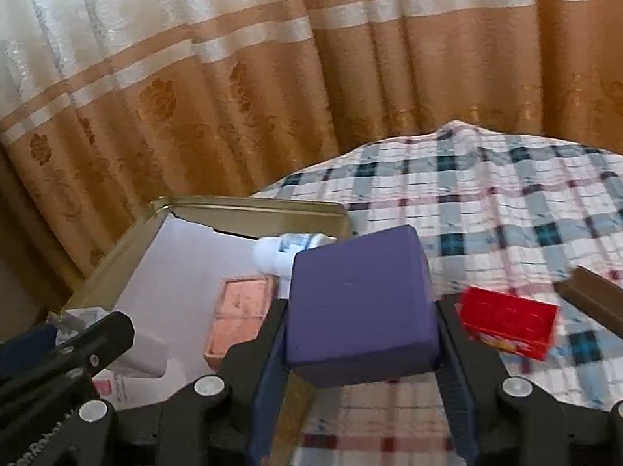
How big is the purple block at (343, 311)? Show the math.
True size ≈ 3.8 cm
Edges: (288, 321), (432, 295)
Size in the image = √((432 - 288)² + (321 - 295)²) = 146 px
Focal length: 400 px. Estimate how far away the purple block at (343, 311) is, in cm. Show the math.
Distance from the camera = focal length × true size / size in the image = 400 × 3.8 / 146 = 10.4 cm
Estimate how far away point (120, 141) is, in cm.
70.1
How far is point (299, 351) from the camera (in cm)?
9.6
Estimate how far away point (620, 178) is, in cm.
31.2
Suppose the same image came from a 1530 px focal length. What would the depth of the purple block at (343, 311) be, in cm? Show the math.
Distance from the camera = focal length × true size / size in the image = 1530 × 3.8 / 146 = 39.8 cm
